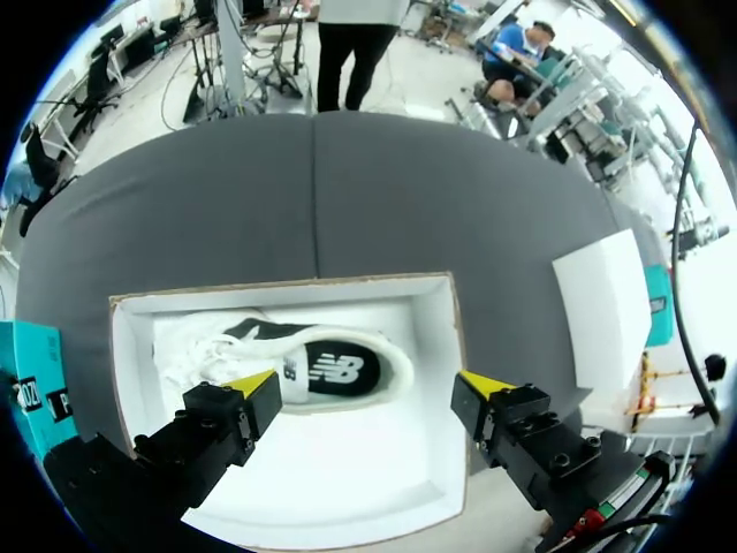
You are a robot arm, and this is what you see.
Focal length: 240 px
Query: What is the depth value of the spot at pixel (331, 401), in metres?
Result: 0.204 m
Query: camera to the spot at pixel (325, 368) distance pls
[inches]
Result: 9.6 in
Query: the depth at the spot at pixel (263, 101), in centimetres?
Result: 91.6 cm
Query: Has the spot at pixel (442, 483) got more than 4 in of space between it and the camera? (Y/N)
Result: Y
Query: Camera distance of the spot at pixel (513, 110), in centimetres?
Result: 111.9 cm
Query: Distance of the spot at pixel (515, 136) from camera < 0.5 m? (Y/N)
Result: N
